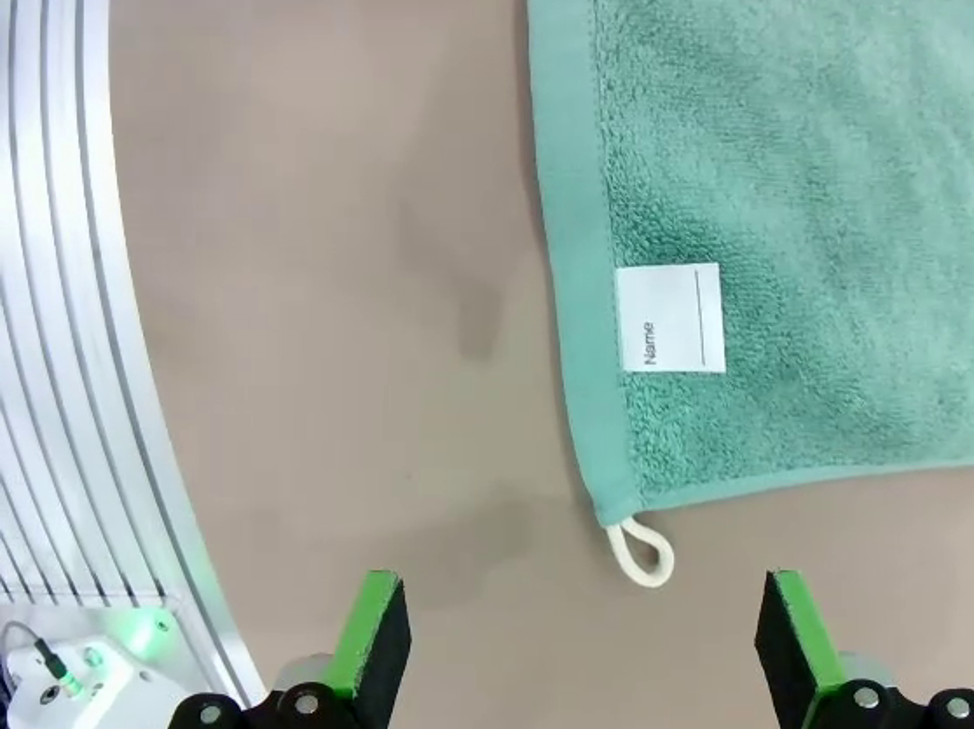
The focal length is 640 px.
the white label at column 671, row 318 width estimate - 0.031 m
